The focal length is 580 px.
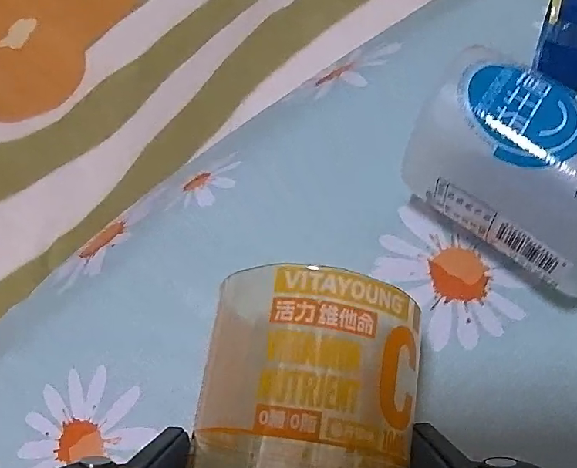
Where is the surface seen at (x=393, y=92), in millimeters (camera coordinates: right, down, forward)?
(45, -62, 243)

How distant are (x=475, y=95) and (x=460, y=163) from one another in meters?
0.021

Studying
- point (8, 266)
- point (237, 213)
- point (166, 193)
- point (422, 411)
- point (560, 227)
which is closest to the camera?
point (560, 227)

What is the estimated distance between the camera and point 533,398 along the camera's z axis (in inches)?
6.83

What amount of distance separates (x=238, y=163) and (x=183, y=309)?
0.066 meters

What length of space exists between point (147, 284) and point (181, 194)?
0.043 m

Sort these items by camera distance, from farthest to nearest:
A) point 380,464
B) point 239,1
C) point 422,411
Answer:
point 239,1
point 422,411
point 380,464

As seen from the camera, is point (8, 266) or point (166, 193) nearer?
point (166, 193)

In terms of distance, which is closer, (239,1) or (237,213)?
(237,213)

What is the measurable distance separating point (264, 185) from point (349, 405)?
12.0 centimetres

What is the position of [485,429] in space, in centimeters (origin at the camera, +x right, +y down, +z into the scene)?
(6.4, 6.2, 17.1)

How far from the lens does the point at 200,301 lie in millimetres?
203

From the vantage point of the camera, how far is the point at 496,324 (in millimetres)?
188

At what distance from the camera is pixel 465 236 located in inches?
8.07

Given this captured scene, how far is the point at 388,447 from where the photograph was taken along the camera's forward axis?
12.2cm

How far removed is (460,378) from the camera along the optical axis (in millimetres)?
180

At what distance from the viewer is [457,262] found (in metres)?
0.200

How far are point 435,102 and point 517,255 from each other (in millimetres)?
55

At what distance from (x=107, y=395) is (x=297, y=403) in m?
0.097

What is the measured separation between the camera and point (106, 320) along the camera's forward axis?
0.204 metres

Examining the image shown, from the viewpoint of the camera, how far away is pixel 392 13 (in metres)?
0.384

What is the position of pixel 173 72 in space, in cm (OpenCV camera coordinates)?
(-10.3, -14.7, 49.7)

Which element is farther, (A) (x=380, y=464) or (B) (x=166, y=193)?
(B) (x=166, y=193)
